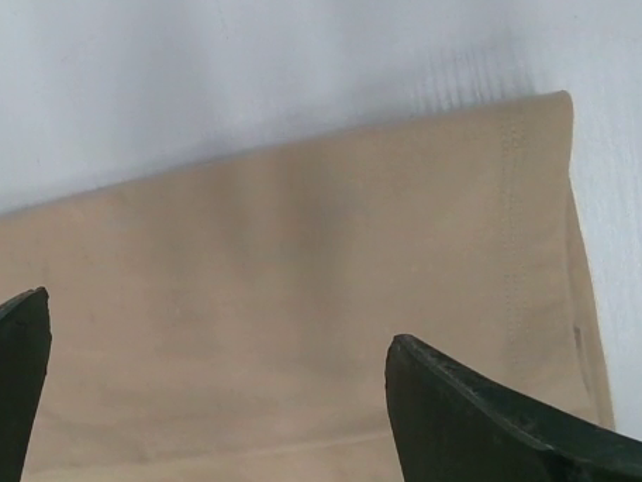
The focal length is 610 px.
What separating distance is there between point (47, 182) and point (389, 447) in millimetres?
186

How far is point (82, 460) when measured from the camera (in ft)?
0.87

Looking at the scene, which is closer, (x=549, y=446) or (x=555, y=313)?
(x=549, y=446)

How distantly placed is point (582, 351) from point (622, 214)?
55mm

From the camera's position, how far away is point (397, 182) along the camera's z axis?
0.25m

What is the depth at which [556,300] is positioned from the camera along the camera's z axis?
0.26m

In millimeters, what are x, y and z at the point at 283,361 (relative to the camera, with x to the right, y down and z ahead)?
(-17, 52, 260)

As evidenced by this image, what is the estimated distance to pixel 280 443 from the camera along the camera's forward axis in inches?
10.41

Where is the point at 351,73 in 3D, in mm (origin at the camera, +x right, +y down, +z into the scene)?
(11, -64, 244)

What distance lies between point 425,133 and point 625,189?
0.08 meters

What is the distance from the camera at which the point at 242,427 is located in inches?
10.37

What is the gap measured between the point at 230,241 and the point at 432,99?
9.7cm

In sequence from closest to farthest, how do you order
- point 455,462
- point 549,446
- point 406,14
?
point 549,446 → point 455,462 → point 406,14

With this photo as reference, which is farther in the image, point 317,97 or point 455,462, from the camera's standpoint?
point 317,97

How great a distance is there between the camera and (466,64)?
24.4cm

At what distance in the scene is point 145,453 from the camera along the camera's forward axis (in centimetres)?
26.6

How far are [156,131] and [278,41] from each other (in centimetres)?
6.0

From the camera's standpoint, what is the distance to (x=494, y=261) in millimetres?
254

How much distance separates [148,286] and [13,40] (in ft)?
0.39

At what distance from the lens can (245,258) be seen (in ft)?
0.83

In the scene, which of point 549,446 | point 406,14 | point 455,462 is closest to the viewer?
point 549,446

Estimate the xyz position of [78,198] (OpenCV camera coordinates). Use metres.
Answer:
(-0.104, -0.019, 0.250)
